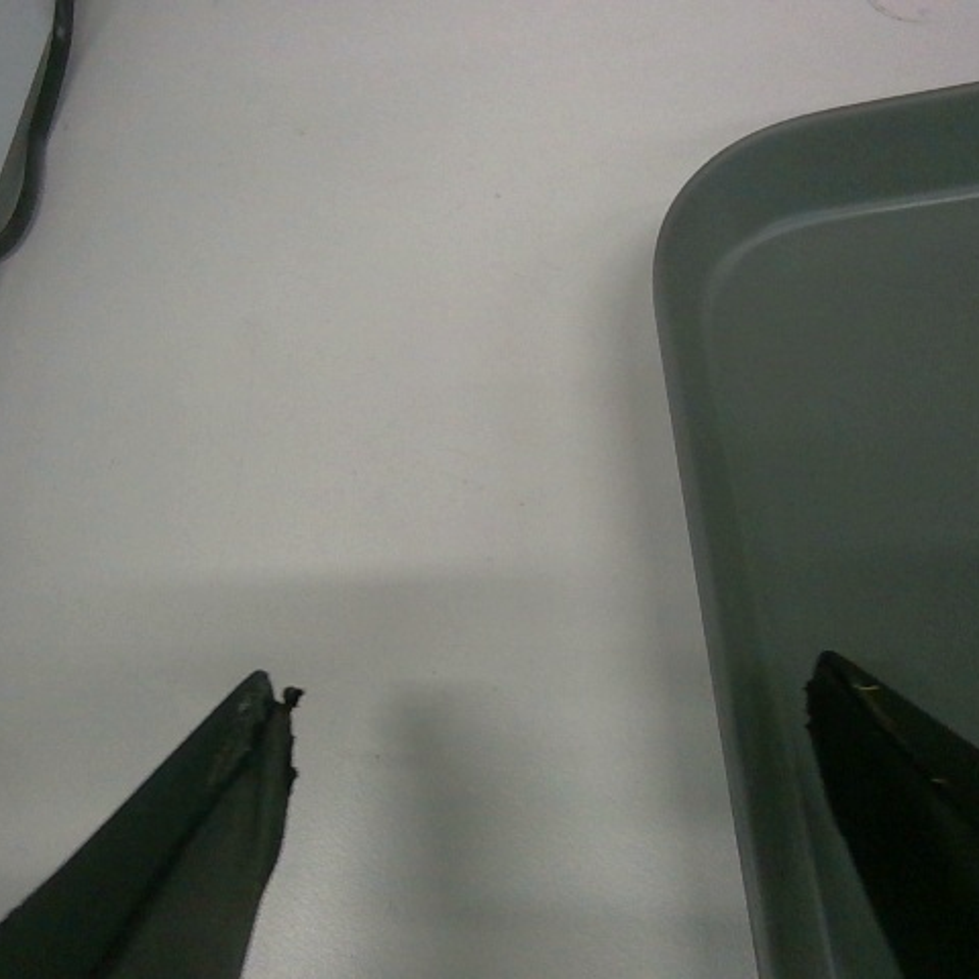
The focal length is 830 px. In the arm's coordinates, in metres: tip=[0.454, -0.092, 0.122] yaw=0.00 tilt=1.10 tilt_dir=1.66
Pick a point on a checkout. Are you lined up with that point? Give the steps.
Checkout: at (368, 368)
Going straight down, the gripper lands at: (555, 747)
Error right in the picture ≈ -0.030 m
Error up in the picture ≈ 0.077 m
Picture right, in the arm's axes = (cos(yaw), sin(yaw)) = (cos(0.00), sin(0.00)) = (1.000, 0.000)
Picture up, in the arm's axes = (-sin(yaw), cos(yaw)) = (0.000, 1.000)
Move = error right × picture right + error up × picture up = -0.030 × (1.000, 0.000) + 0.077 × (0.000, 1.000) = (-0.030, 0.077) m
New position = tip + move = (0.454, -0.092) + (-0.030, 0.077) = (0.424, -0.015) m
Length of the move = √((-0.030)² + 0.077²) = 0.083 m
Lined up (within 0.02 m)? 0.083 ≥ 0.02, so no
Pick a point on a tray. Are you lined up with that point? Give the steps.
Tray: at (898, 406)
Going straight down, the gripper lands at: (555, 747)
Error right in the picture ≈ 0.060 m
Error up in the picture ≈ 0.047 m
Picture right, in the arm's axes = (cos(yaw), sin(yaw)) = (cos(0.00), sin(0.00)) = (1.000, 0.000)
Picture up, in the arm's axes = (-sin(yaw), cos(yaw)) = (0.000, 1.000)
Move = error right × picture right + error up × picture up = 0.060 × (1.000, 0.000) + 0.047 × (0.000, 1.000) = (0.060, 0.047) m
New position = tip + move = (0.454, -0.092) + (0.060, 0.047) = (0.514, -0.045) m
Length of the move = √(0.060² + 0.047²) = 0.076 m
Lined up (within 0.02 m)? 0.076 ≥ 0.02, so no
